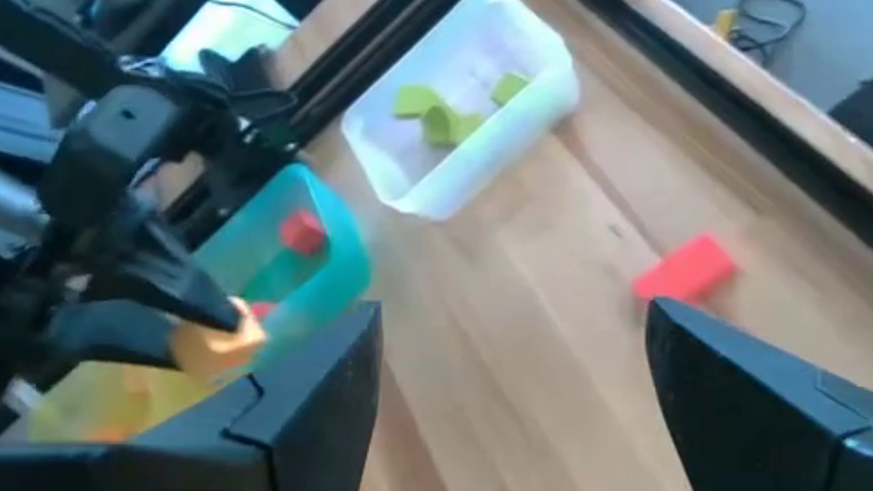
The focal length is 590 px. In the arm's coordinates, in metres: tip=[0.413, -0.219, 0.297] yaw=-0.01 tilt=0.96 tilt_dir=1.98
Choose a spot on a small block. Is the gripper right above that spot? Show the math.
Small block: at (695, 267)
Where the gripper would land: (742, 464)
Offset right in the picture ≈ -0.001 m
Offset up in the picture ≈ 0.119 m
Picture right, in the arm's axes = (cos(yaw), sin(yaw)) = (cos(-0.01), sin(-0.01)) = (1.000, -0.010)
Picture up, in the arm's axes = (-sin(yaw), cos(yaw)) = (0.010, 1.000)
Move = offset right * picture right + offset up * picture up = -0.001 * (1.000, -0.010) + 0.119 * (0.010, 1.000) = (0.000, 0.119) m
New position = tip + move = (0.413, -0.219) + (0.000, 0.119) = (0.413, -0.100) m
Length of the move = sqrt(0.000^2 + 0.119^2) = 0.119 m
Lined up (within 0.02 m)? 0.119 >= 0.02, so no
